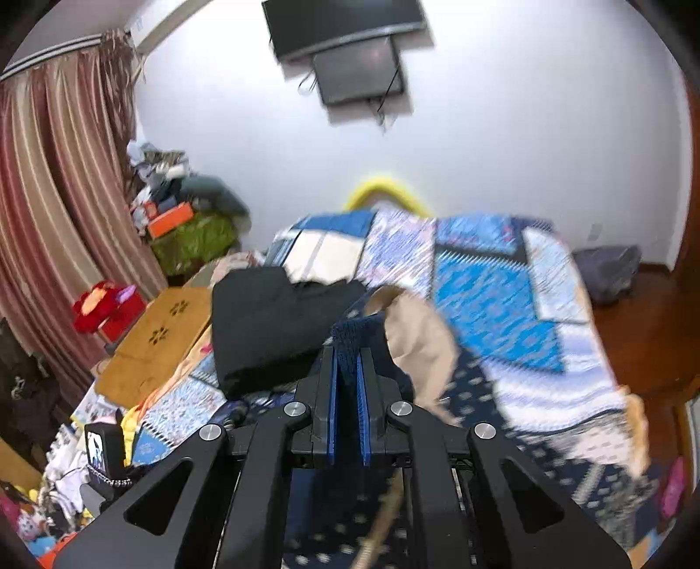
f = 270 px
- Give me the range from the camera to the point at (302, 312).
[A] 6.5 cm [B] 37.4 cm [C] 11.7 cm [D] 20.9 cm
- [B]
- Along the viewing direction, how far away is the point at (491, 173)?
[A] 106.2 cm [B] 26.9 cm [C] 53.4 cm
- [A]
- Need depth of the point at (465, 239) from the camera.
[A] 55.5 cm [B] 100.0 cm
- [A]
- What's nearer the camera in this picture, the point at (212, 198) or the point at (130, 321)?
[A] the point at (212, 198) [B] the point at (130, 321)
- [B]
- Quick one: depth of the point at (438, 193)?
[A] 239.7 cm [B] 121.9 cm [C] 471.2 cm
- [B]
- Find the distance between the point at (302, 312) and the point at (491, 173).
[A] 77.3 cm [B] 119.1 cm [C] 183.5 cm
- [B]
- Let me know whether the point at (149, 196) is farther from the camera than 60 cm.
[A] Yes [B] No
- [A]
